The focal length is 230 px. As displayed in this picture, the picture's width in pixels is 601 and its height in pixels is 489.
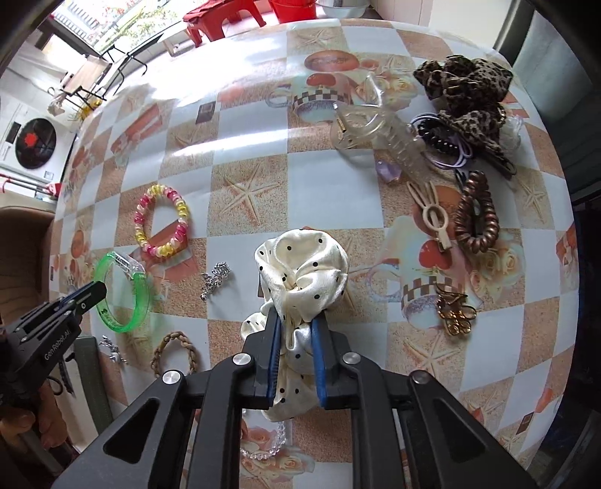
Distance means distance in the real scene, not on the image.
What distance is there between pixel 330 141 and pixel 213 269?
5.25 inches

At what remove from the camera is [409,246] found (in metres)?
0.144

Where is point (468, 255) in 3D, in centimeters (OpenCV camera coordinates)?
(12.6, -0.1, 13.3)

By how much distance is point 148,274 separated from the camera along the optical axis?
183 millimetres

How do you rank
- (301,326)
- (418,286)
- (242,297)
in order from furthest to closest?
(242,297) → (418,286) → (301,326)

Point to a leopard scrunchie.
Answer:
(466,90)

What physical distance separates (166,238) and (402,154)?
202 millimetres

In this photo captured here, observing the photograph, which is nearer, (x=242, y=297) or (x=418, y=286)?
(x=418, y=286)

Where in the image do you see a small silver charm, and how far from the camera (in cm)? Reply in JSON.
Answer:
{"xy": [214, 280], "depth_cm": 16.7}

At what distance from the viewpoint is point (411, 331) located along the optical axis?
0.452ft

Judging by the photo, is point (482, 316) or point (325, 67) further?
point (325, 67)

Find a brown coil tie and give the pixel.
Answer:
(477, 214)

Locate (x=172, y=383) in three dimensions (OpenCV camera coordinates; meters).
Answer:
(-0.040, 0.041, 0.059)

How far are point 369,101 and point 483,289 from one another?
0.173m

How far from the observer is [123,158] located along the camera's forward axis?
0.210m

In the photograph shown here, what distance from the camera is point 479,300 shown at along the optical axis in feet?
0.421

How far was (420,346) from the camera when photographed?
0.135m

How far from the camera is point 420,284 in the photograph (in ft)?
0.458

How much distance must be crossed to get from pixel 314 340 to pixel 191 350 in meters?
0.124

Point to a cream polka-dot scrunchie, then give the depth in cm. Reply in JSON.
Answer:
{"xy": [301, 263], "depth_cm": 11.8}

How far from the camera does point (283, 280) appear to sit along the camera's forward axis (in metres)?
0.113
